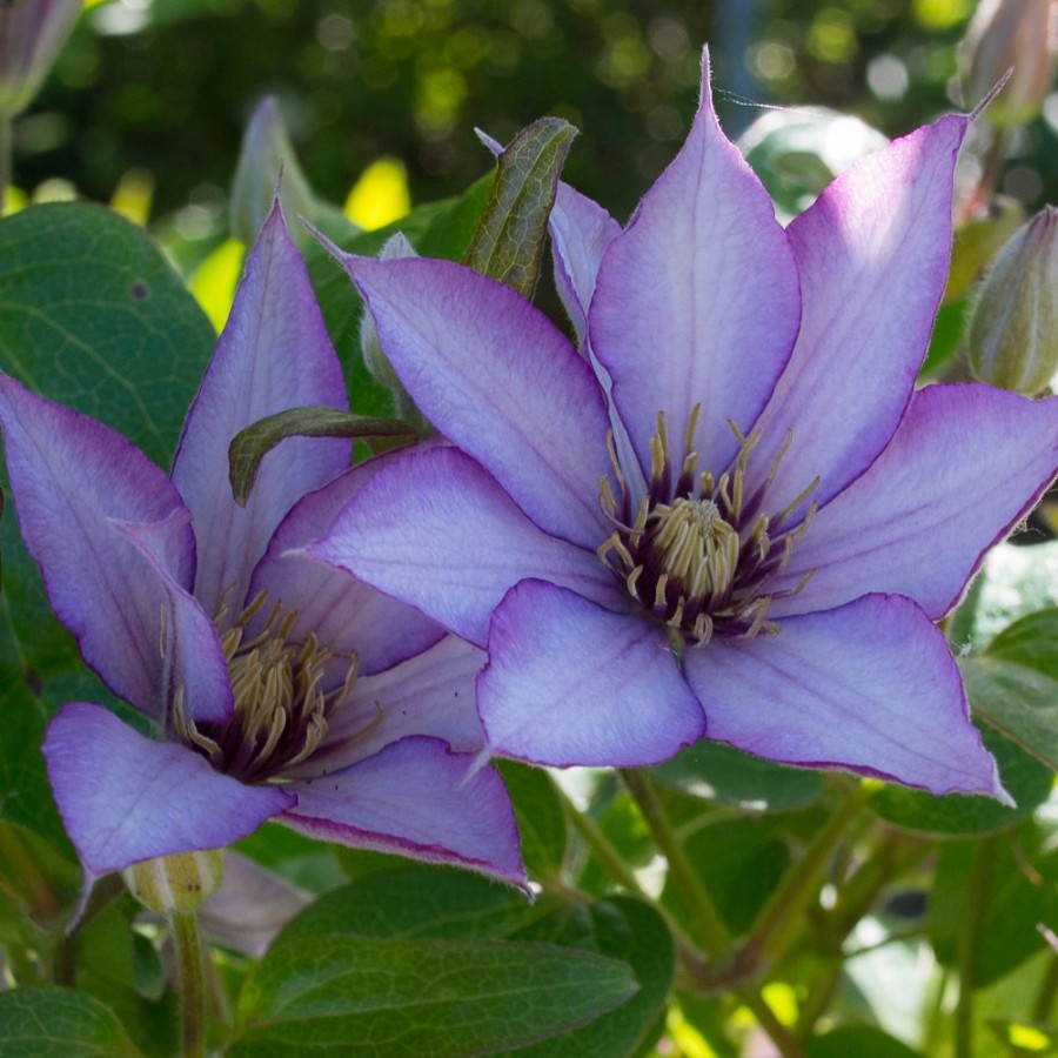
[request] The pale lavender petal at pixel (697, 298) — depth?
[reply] approximately 31.5 cm
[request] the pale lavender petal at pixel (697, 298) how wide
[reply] approximately 2.5 cm
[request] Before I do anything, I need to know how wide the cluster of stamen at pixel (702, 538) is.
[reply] approximately 2.8 cm
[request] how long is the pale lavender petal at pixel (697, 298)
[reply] approximately 4.8 cm
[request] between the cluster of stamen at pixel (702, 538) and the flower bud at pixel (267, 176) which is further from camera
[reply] the flower bud
